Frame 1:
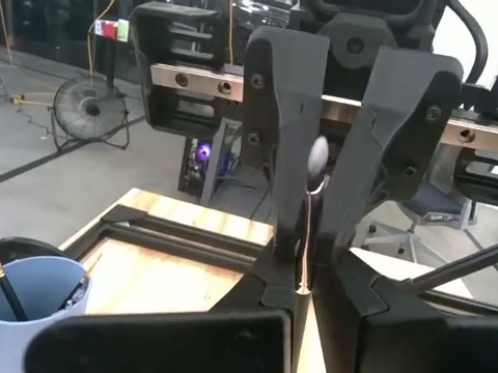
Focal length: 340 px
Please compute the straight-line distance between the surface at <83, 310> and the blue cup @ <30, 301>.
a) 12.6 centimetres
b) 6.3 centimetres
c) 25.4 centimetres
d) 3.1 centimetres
b)

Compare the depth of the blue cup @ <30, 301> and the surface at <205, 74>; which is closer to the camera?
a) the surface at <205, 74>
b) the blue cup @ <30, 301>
a)

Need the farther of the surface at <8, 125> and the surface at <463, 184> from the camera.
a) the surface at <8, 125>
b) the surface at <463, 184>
a)

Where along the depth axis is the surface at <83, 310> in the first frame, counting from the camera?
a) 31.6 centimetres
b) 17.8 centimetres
a)

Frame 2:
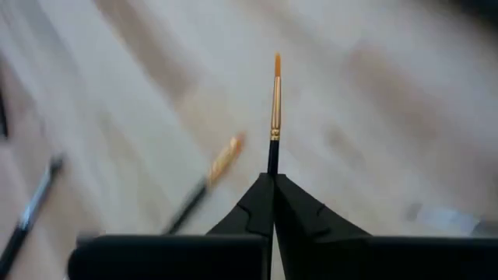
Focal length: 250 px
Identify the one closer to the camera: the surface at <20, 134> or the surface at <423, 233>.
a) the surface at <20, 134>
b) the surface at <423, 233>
b)

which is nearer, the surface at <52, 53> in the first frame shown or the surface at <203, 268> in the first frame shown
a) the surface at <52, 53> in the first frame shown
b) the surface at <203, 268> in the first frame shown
b)

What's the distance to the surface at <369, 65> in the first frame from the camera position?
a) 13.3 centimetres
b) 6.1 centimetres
a)

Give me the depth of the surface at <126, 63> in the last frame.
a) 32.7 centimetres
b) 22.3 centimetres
b)

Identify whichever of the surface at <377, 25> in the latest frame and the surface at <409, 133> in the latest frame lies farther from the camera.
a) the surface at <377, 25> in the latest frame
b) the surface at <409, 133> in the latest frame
a)

